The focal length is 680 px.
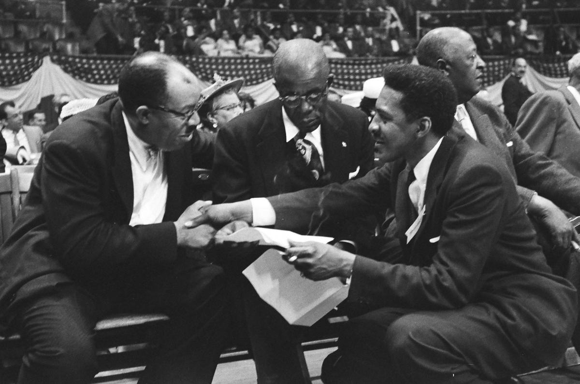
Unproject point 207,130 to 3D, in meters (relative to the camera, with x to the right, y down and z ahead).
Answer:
(-0.49, -0.36, 4.01)

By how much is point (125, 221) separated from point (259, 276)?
1.99 feet

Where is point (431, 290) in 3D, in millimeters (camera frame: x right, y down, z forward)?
(459, 319, 2201)

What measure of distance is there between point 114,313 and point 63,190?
54 centimetres

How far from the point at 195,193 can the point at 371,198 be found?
0.89 m

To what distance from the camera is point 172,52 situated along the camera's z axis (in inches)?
503

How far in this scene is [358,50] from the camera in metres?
14.6

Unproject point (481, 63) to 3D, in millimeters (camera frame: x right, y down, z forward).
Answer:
(908, -609, 3223)

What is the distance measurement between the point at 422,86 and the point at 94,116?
124 centimetres

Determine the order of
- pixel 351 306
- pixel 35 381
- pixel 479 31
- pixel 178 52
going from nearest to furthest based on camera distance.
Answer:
pixel 35 381
pixel 351 306
pixel 178 52
pixel 479 31

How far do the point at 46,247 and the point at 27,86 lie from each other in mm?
9059

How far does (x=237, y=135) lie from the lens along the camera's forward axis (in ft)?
9.60

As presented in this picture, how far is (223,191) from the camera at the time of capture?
2.93 metres

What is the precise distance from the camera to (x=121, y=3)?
13.3 meters

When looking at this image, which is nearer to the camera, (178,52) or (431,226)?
(431,226)

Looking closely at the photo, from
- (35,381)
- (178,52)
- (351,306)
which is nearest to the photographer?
(35,381)

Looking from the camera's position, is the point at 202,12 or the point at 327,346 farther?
the point at 202,12

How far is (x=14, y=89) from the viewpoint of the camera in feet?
34.8

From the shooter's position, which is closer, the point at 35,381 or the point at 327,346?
the point at 35,381

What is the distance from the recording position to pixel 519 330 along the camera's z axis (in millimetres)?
2250

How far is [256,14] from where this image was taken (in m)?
14.8

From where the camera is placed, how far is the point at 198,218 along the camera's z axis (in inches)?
101

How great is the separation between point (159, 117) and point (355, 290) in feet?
3.27
